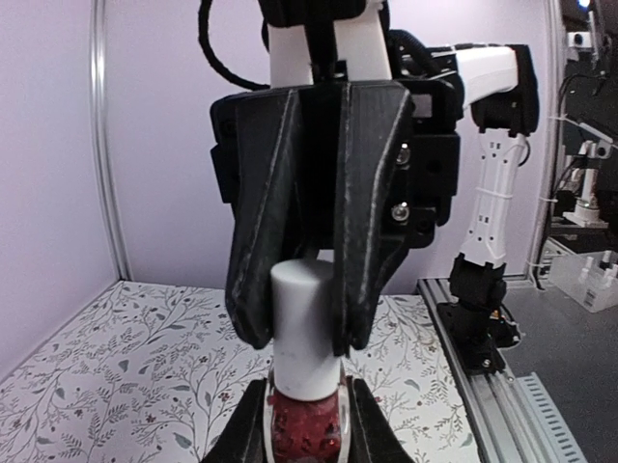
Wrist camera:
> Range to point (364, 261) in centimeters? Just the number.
6.2
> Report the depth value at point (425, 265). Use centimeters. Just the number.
70.9
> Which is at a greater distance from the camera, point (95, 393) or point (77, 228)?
point (77, 228)
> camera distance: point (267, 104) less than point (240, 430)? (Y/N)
N
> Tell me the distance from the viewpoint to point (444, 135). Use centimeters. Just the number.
11.6
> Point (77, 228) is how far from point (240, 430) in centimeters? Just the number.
74.0
